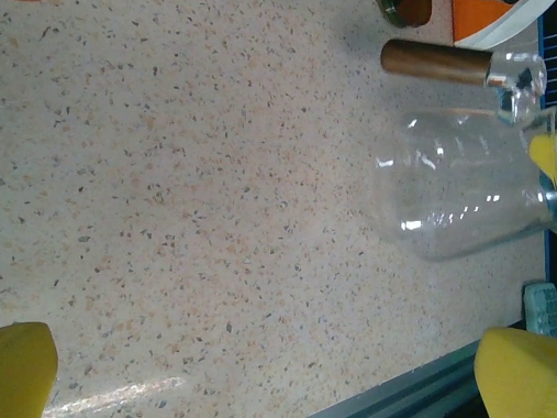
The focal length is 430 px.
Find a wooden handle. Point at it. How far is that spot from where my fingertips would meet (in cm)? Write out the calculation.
Where the fingertips would meet: at (263, 349), depth ≈ 9.3 cm
Wooden handle: at (405, 57), depth ≈ 26.6 cm
Forward = object depth - fingertip depth = 26.6 - 9.3 = 17.3 cm
Right of the fingertips ≈ 9.1 cm
Down from the fingertips ≈ -11.8 cm
Total distance = √(forward² + right² + down²) = √(17.3² + 9.1² + (-11.8)²) = 22.8 cm
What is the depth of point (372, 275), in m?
0.313
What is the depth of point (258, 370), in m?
0.233
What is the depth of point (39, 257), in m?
0.160
